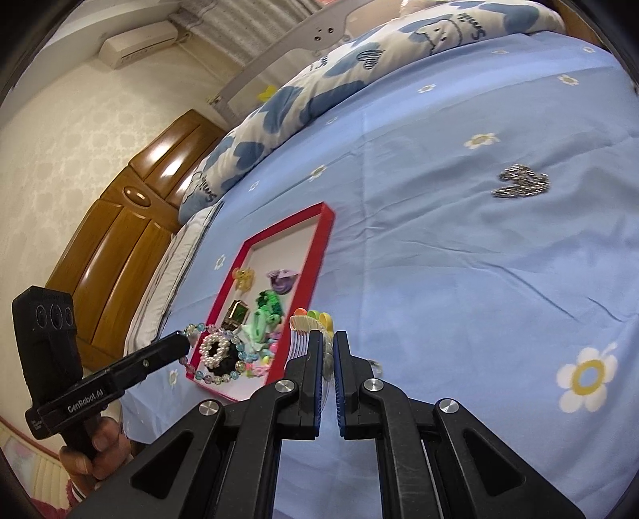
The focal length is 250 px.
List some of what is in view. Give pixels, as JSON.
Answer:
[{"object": "clear hair comb", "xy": [309, 319]}]

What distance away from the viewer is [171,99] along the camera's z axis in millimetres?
1248

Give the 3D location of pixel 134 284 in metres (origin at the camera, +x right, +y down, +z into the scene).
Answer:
(-0.912, 0.049, 0.918)

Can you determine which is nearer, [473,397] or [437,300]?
[473,397]

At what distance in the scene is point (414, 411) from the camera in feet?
0.226

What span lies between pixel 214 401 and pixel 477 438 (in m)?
0.084

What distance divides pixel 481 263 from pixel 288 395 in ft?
0.594

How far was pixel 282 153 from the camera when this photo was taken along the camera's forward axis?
2.507 feet

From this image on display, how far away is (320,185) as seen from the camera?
1.455 feet

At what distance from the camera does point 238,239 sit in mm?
575

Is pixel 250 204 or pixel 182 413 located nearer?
pixel 182 413

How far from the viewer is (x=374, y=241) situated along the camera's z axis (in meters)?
0.276

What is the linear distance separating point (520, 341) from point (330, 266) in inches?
8.86

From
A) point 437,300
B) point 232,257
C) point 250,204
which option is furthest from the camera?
point 250,204

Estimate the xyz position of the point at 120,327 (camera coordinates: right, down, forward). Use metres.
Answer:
(-0.939, 0.245, 0.816)

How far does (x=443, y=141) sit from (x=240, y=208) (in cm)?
60.5

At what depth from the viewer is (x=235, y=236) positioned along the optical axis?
60.0 cm

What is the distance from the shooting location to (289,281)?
0.325 m
